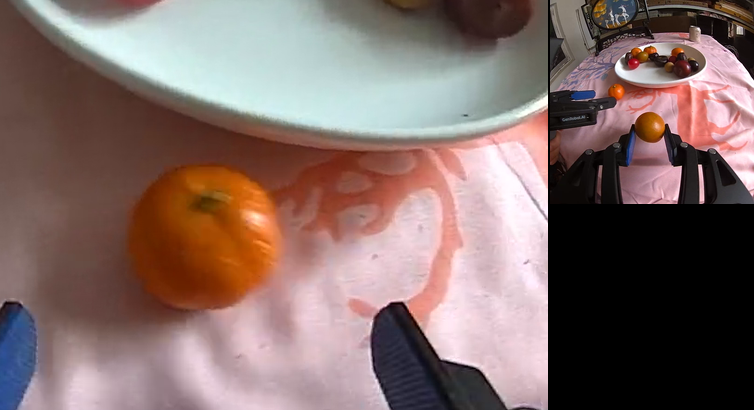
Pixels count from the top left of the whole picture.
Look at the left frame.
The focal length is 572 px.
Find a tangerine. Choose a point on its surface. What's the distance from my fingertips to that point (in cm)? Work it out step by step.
Where the fingertips would meet: at (200, 308), depth ≈ 13.1 cm
Tangerine: at (204, 237), depth ≈ 13.4 cm
Ahead = object depth - fingertip depth = 13.4 - 13.1 = 0.3 cm
Right of the fingertips ≈ 0.1 cm
Down from the fingertips ≈ -1.6 cm
Straight-line distance = √(ahead² + right² + down²) = √(0.3² + 0.1² + (-1.6)²) = 1.6 cm
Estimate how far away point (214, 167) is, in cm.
14.5
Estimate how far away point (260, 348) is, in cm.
14.4
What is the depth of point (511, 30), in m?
0.204
